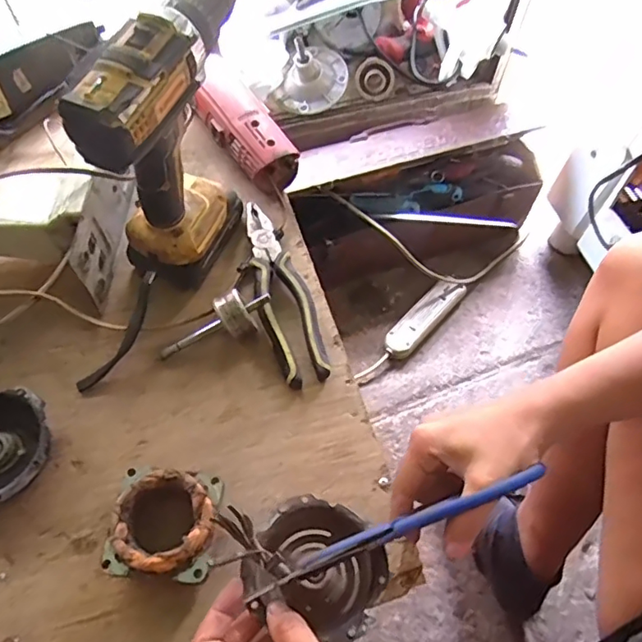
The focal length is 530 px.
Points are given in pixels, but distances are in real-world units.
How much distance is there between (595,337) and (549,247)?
55.8cm

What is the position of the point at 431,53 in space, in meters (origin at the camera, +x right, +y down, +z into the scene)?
(0.175, -0.424, 0.847)

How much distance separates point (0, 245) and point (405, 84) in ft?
2.24

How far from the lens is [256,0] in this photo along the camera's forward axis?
84.0 cm

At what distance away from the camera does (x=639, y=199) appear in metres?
0.96

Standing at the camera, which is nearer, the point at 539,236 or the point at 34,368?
the point at 34,368

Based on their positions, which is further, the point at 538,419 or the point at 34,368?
the point at 34,368

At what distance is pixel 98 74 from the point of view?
336 mm

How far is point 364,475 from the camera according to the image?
17.10 inches

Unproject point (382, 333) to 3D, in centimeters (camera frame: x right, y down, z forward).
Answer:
(10.0, 2.1, 87.3)

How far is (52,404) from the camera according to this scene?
0.45 metres

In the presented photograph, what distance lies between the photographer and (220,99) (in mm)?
558

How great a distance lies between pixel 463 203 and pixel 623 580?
0.58 metres

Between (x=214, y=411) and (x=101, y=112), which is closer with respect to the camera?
(x=101, y=112)

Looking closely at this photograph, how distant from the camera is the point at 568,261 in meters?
0.93

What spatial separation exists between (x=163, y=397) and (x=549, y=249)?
764mm

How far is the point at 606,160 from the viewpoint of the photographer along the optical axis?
2.546 feet

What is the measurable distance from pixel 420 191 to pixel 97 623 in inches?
27.37

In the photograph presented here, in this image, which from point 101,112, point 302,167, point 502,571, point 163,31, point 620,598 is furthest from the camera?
point 302,167

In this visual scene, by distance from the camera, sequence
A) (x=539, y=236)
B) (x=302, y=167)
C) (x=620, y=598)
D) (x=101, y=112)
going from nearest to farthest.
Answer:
(x=101, y=112), (x=620, y=598), (x=302, y=167), (x=539, y=236)

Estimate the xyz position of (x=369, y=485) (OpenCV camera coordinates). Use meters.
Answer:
(0.039, 0.132, 0.429)

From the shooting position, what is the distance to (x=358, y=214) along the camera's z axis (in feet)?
2.58

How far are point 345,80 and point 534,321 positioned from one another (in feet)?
1.61
